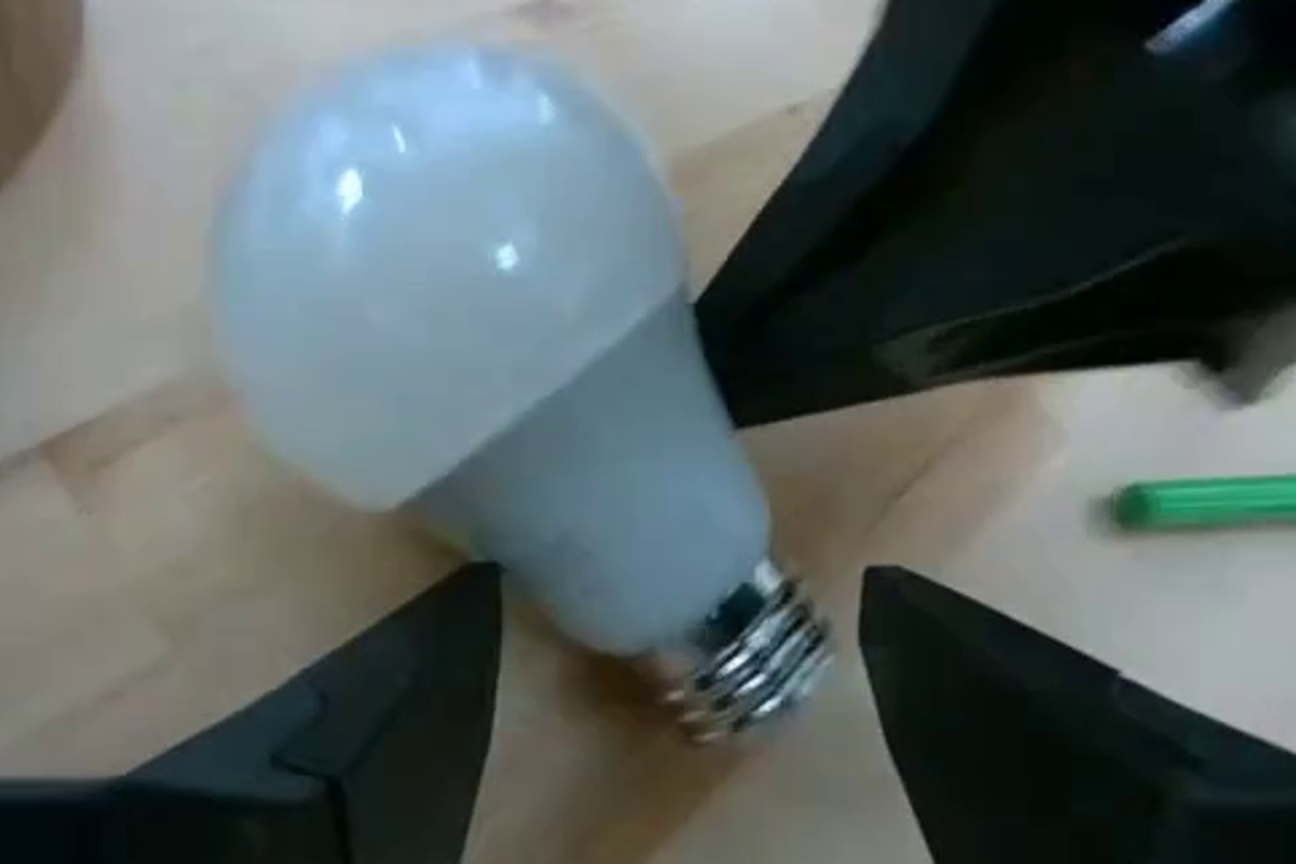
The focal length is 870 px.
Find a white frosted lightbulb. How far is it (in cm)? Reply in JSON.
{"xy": [465, 280], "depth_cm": 9.1}
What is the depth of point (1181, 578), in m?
0.17
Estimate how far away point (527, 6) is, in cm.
17.2
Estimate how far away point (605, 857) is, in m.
0.11
